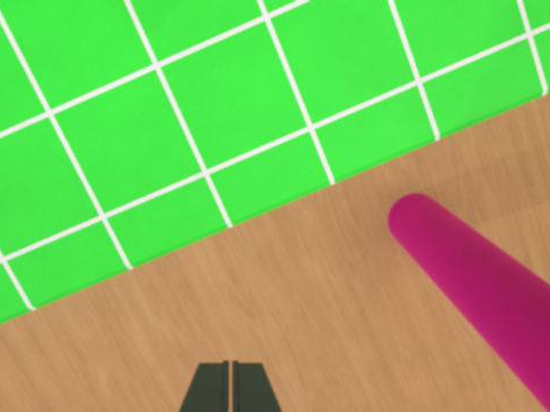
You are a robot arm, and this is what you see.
The real-world distance between the spot at (134, 111) and the spot at (532, 1) is approximately 0.12 m.
The straight-line distance between the spot at (378, 303) and the spot at (100, 294) is 0.48 m.
Along the optical axis, the spot at (456, 370) is offset behind the spot at (532, 1) by 0.91 m.
